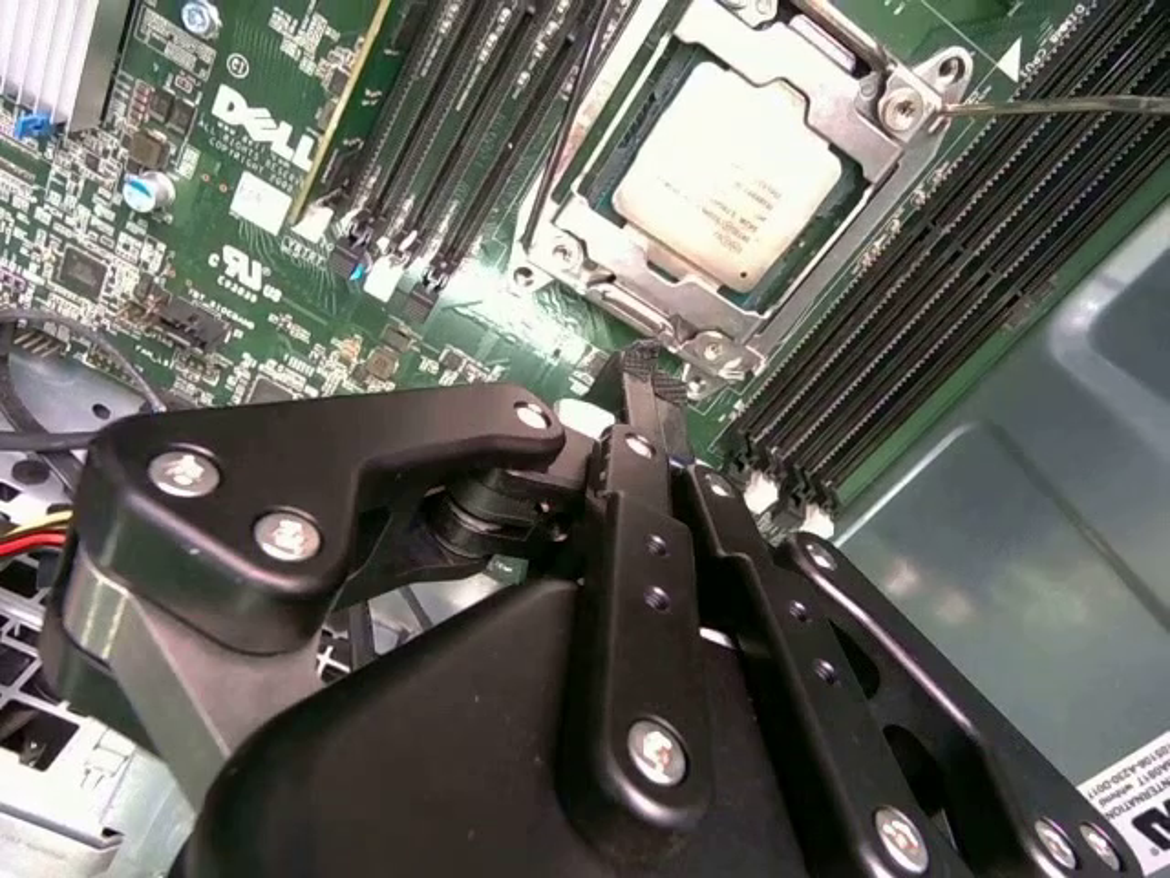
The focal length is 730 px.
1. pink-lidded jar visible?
No
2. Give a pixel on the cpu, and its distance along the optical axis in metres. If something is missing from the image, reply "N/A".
x=730, y=172, 0.167 m
